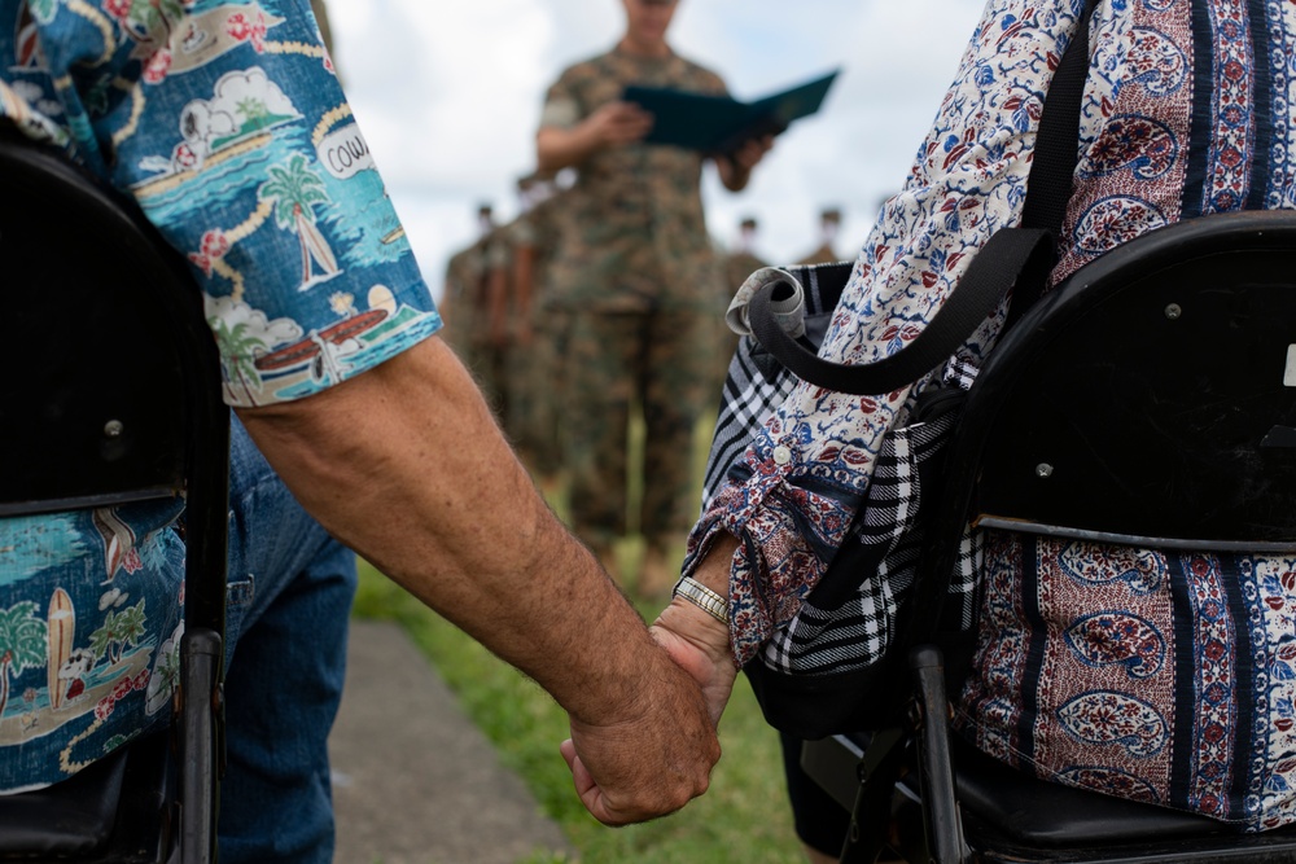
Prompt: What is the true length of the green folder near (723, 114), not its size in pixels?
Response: around 46cm

